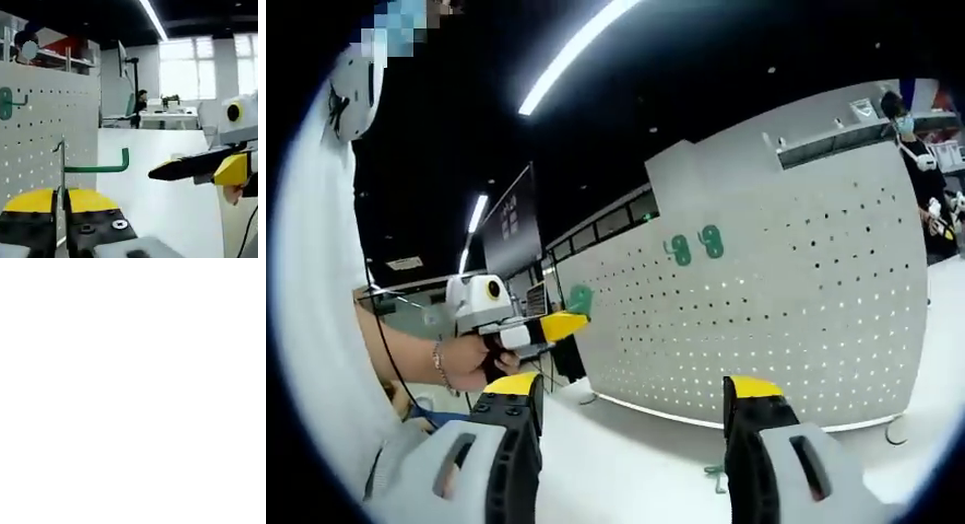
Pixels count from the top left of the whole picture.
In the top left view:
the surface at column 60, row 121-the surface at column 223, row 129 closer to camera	the surface at column 223, row 129
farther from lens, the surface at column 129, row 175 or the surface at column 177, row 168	the surface at column 129, row 175
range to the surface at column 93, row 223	8cm
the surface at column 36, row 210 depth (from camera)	8cm
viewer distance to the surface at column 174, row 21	458cm
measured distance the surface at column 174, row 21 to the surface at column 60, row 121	503cm
